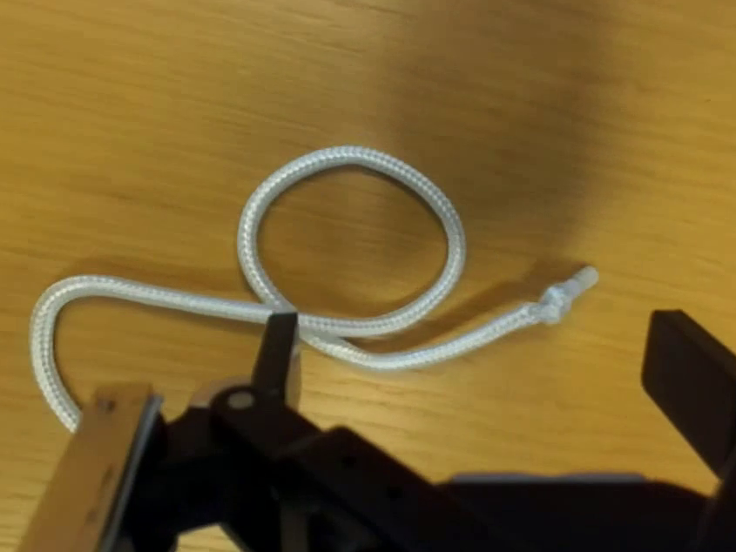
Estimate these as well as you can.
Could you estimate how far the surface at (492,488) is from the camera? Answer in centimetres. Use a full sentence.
The surface at (492,488) sits 9 cm from the camera.

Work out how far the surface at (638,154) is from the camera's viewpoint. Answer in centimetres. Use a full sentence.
The surface at (638,154) has a depth from the camera of 22 cm.

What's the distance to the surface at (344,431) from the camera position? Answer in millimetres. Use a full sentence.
In camera coordinates, the surface at (344,431) has a depth of 100 mm.

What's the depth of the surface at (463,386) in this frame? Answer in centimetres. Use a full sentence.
From the viewpoint of this photo, the surface at (463,386) is 22 cm away.

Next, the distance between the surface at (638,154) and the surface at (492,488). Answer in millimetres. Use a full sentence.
The surface at (638,154) and the surface at (492,488) are 162 mm apart.

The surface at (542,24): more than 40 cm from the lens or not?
nope

